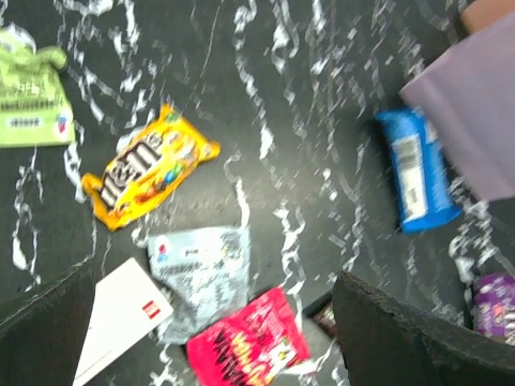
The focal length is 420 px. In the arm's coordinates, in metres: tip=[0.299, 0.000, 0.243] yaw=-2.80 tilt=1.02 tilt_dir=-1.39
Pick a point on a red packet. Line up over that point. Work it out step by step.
Red packet: at (237, 357)
Where the gripper would land: (153, 280)
Offset right in the picture ≈ 0.072 m
Offset up in the picture ≈ -0.066 m
Picture right, in the arm's axes = (cos(yaw), sin(yaw)) = (cos(-2.80), sin(-2.80)) = (-0.942, -0.335)
Picture up, in the arm's axes = (-sin(yaw), cos(yaw)) = (0.335, -0.942)
Move = offset right × picture right + offset up × picture up = 0.072 × (-0.942, -0.335) + (-0.066) × (0.335, -0.942) = (-0.090, 0.038) m
Goal = tip + move = (0.299, 0.000) + (-0.090, 0.038) = (0.209, 0.038) m
Length of the move = √((-0.090)² + 0.038²) = 0.098 m
Lined up before the move (within 0.02 m)? 0.098 ≥ 0.02, so no
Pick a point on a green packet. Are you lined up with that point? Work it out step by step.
Green packet: at (17, 106)
Where the gripper would land: (153, 280)
Offset right in the picture ≈ -0.114 m
Offset up in the picture ≈ 0.141 m
Picture right, in the arm's axes = (cos(yaw), sin(yaw)) = (cos(-2.80), sin(-2.80)) = (-0.942, -0.335)
Picture up, in the arm's axes = (-sin(yaw), cos(yaw)) = (0.335, -0.942)
Move = offset right × picture right + offset up × picture up = -0.114 × (-0.942, -0.335) + 0.141 × (0.335, -0.942) = (0.155, -0.095) m
Goal = tip + move = (0.299, 0.000) + (0.155, -0.095) = (0.454, -0.095) m
Length of the move = √(0.155² + (-0.095)²) = 0.182 m
Lined up (within 0.02 m)? 0.182 ≥ 0.02, so no
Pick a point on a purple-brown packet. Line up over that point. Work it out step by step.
Purple-brown packet: at (496, 291)
Where the gripper would land: (153, 280)
Offset right in the picture ≈ 0.345 m
Offset up in the picture ≈ -0.011 m
Picture right, in the arm's axes = (cos(yaw), sin(yaw)) = (cos(-2.80), sin(-2.80)) = (-0.942, -0.335)
Picture up, in the arm's axes = (-sin(yaw), cos(yaw)) = (0.335, -0.942)
Move = offset right × picture right + offset up × picture up = 0.345 × (-0.942, -0.335) + (-0.011) × (0.335, -0.942) = (-0.329, -0.105) m
Goal = tip + move = (0.299, 0.000) + (-0.329, -0.105) = (-0.030, -0.105) m
Length of the move = √((-0.329)² + (-0.105)²) = 0.345 m
Lined up before the move (within 0.02 m)? 0.345 ≥ 0.02, so no
